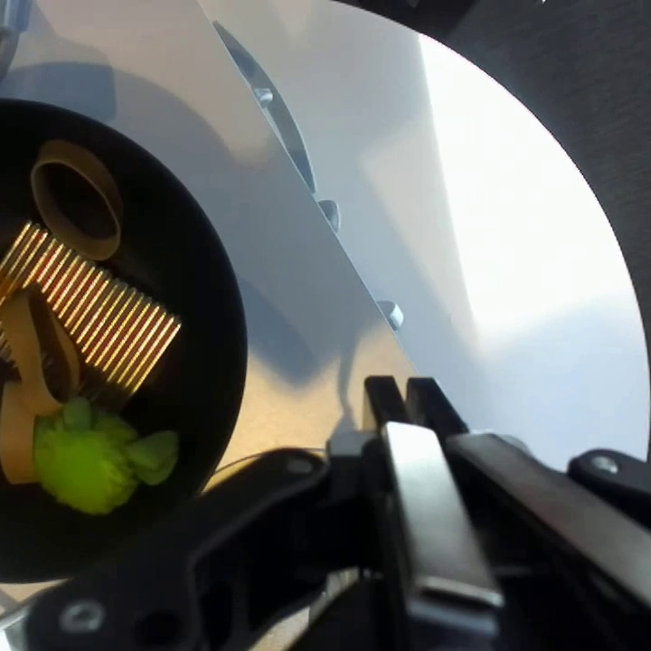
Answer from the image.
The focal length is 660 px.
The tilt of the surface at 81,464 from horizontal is 5 degrees.
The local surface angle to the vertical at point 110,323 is 87 degrees.
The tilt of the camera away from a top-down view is 8 degrees.
